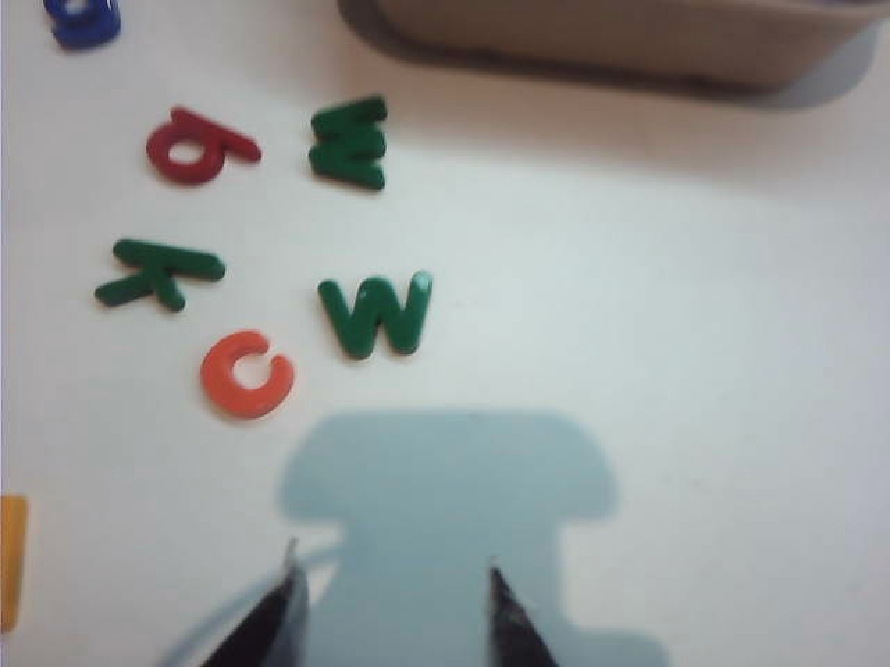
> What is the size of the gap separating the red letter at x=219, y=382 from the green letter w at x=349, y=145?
roughly 0.054 meters
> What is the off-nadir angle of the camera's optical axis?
roughly 22°
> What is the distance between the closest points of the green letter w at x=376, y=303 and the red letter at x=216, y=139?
roughly 0.050 meters
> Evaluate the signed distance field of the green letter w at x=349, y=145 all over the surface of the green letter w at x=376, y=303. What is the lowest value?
roughly 0.032 meters
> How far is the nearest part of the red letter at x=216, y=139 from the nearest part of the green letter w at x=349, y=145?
roughly 0.016 meters
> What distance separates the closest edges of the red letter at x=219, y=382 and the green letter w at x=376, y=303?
roughly 0.014 meters
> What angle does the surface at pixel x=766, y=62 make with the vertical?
roughly 19°
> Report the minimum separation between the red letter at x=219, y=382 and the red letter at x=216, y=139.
roughly 0.053 meters
